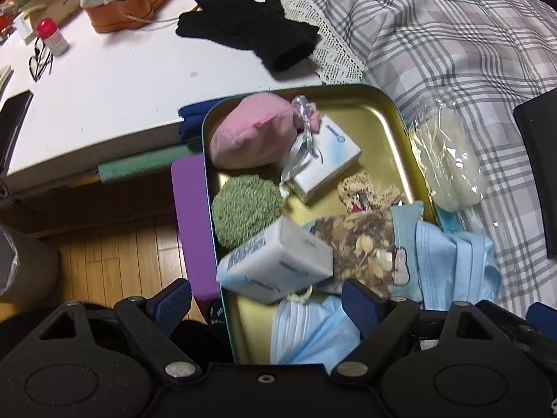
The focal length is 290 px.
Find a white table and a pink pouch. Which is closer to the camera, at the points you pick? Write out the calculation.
White table: at (109, 90), depth ≈ 33.8 cm
Pink pouch: at (249, 137), depth ≈ 20.6 cm
Comparison: 20.6 < 33.8
Answer: pink pouch
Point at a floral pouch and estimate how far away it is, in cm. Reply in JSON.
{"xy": [363, 250], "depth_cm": 20.4}
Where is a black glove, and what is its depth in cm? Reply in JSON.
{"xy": [249, 35], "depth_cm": 32.5}
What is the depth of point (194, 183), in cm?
27.7
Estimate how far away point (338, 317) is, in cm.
20.7
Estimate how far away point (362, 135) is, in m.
0.29
